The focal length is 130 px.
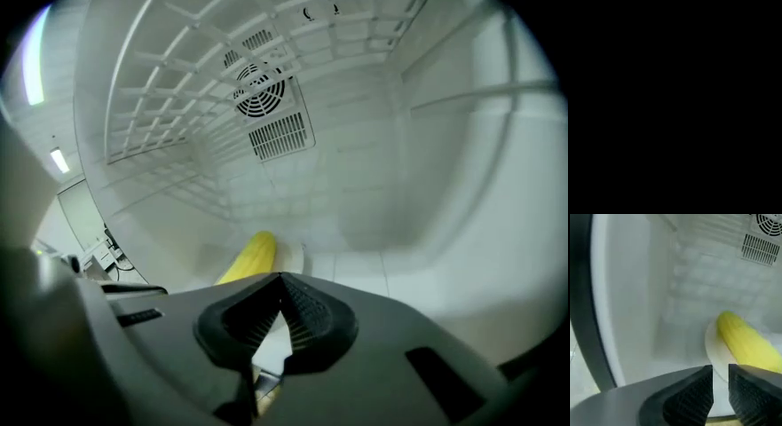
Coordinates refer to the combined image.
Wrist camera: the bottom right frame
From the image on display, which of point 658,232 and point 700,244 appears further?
point 700,244

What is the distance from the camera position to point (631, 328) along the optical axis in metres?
0.110

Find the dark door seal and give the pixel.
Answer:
(581, 253)

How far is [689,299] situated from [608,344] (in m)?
0.213

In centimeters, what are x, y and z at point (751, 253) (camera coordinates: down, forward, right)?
(-13.1, 21.0, 14.4)

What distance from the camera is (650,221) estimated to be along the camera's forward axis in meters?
0.091

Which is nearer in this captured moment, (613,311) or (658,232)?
(613,311)

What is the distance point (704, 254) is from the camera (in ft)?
0.733

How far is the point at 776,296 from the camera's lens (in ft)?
0.813

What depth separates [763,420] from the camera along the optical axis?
64 mm

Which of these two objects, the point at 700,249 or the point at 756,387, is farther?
the point at 700,249

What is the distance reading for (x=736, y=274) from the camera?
237 millimetres

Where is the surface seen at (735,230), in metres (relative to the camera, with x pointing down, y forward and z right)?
(-0.166, 0.191, 0.100)

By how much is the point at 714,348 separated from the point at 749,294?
5.76 inches

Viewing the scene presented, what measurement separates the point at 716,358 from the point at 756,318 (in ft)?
0.544

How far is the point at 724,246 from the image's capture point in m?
0.210

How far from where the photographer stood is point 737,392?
9.7 centimetres

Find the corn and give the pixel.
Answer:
(748, 341)

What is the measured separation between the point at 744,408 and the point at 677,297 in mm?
226
